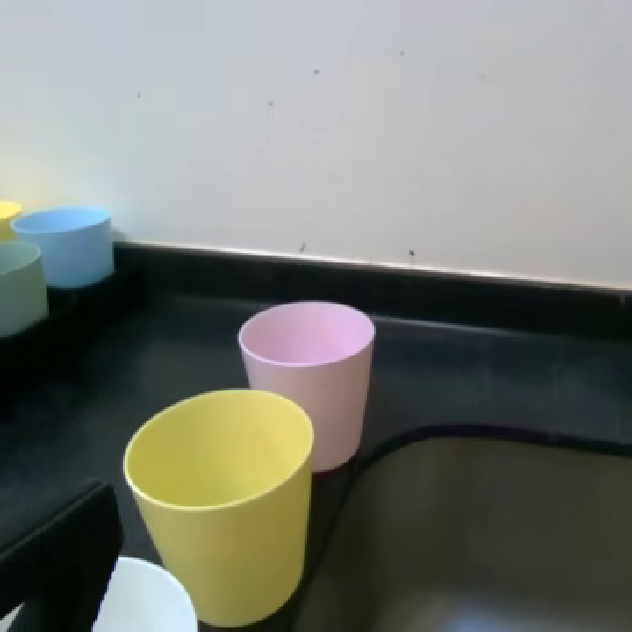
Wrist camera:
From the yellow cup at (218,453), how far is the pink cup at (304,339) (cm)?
~10.3 cm
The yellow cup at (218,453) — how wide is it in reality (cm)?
Probably around 6.7 cm.
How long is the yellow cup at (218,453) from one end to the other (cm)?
10.1 cm, roughly.
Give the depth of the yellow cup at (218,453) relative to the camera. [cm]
27.5 cm or so.
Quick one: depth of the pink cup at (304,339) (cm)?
It's roughly 35.9 cm from the lens.
